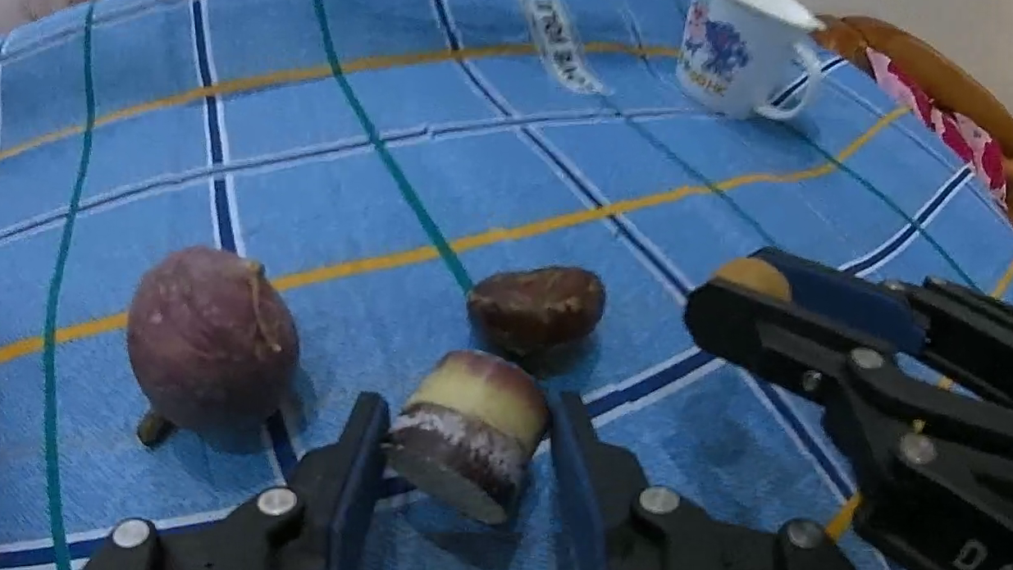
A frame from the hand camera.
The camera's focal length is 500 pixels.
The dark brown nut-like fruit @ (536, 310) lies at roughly 14.0 cm from the camera.
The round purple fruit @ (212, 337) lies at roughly 10.2 cm from the camera.
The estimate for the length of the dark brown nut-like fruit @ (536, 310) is 4.1 cm.
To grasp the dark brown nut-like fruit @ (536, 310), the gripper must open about 2.5 cm.
